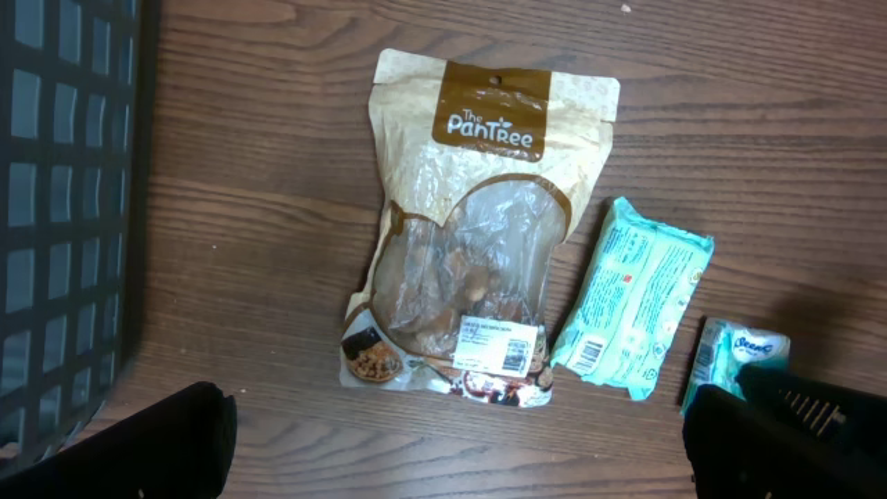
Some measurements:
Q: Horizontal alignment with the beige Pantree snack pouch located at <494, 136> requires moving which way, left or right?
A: right
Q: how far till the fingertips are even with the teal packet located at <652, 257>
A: about 0.19 m
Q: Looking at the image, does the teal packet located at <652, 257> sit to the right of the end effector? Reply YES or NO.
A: YES
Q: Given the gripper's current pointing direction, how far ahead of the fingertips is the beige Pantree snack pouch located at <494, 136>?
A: about 0.21 m
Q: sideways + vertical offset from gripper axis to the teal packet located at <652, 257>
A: right by 0.13 m, then down by 0.06 m
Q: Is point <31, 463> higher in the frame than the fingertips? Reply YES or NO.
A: NO
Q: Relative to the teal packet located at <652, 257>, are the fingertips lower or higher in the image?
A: lower
